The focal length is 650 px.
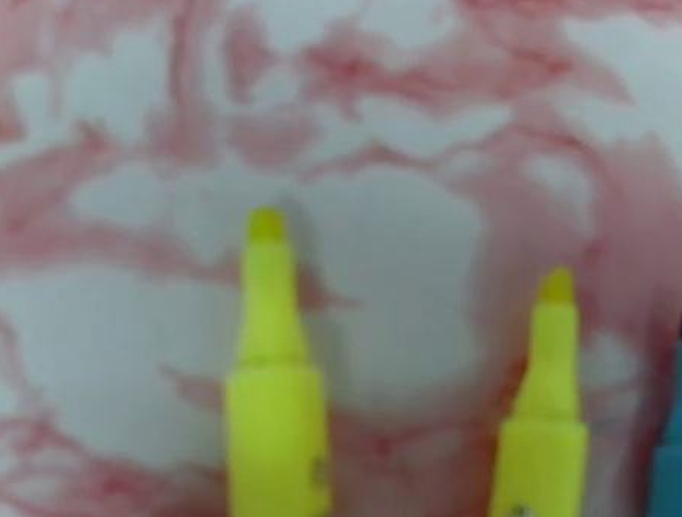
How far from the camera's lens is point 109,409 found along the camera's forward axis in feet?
0.320

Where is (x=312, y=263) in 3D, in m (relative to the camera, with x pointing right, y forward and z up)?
(-0.005, 0.108, -0.001)

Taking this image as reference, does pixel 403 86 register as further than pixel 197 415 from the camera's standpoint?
Yes

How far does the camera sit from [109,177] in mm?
108

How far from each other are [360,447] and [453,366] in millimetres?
21

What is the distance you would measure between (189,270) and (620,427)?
0.274 feet

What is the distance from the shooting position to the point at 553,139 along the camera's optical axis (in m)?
0.121

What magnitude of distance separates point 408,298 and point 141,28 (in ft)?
0.244

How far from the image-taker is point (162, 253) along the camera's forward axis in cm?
10.6

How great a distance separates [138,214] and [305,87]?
0.128 feet

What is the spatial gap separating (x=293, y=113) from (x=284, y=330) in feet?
0.140

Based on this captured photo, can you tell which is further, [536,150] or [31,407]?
[536,150]

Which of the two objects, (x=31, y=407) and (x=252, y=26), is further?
(x=252, y=26)

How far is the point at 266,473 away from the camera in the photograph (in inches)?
3.39

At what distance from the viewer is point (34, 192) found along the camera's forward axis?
10.6 centimetres

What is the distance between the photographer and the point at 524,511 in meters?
0.090

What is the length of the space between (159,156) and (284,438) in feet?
0.181

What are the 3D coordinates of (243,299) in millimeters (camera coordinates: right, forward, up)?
(-16, 105, -7)

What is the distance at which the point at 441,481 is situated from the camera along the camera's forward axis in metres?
0.101

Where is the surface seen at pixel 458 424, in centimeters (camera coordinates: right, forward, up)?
(2.0, 10.4, -2.8)

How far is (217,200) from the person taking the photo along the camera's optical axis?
10.9 centimetres
